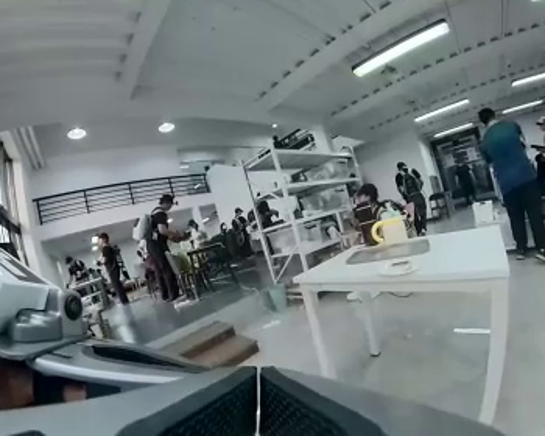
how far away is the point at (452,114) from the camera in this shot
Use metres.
The camera is 4.906 metres from the point at (452,114).
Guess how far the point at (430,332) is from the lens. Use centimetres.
About 140.7 centimetres.
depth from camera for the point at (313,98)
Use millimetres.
Looks like 3840 millimetres.
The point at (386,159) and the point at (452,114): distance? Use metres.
Straight line: 2.061 metres.
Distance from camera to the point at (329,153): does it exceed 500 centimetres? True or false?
False.
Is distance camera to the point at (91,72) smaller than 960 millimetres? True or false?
False.
